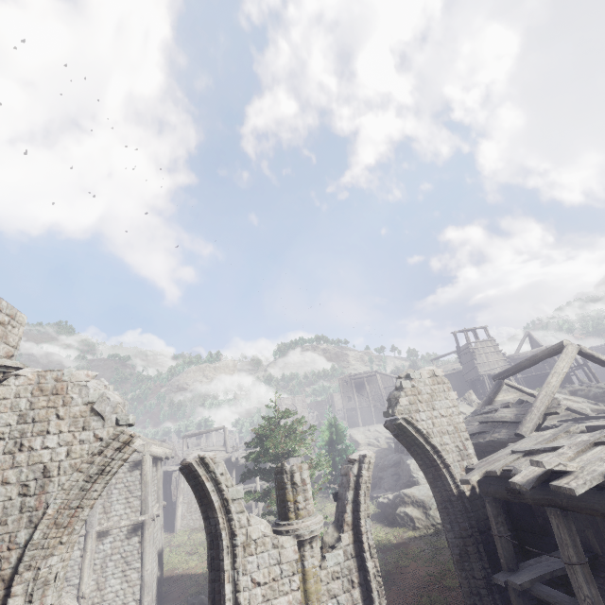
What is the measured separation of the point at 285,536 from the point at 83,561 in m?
13.3

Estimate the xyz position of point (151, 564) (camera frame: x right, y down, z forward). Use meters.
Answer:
(-7.34, 12.78, 14.73)

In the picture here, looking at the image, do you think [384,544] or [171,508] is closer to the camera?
[384,544]

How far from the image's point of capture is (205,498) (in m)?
7.50

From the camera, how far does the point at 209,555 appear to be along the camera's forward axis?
715cm

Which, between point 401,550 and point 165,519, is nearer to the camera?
point 401,550

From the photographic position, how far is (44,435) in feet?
22.9

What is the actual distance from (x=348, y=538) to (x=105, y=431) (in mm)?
6925

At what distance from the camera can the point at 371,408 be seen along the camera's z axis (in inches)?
2005

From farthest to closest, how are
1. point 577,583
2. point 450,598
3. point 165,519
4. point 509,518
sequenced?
point 165,519, point 450,598, point 509,518, point 577,583

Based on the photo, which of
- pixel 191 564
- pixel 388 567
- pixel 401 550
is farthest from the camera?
pixel 191 564

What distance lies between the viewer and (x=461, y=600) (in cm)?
1172

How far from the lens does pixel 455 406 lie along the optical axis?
11836mm

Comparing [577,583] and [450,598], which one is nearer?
[577,583]

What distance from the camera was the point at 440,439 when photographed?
35.7 ft

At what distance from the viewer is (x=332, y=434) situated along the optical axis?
25.0 m

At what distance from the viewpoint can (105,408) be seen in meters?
7.48

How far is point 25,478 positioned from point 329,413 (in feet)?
70.6

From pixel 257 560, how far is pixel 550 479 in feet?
23.3

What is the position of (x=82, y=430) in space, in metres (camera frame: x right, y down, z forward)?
(-5.26, 3.07, 7.24)

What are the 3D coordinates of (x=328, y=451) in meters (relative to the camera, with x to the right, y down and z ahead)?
(2.09, 11.99, 24.36)

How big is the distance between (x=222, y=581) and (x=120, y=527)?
1203cm

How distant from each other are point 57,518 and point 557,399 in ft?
51.4
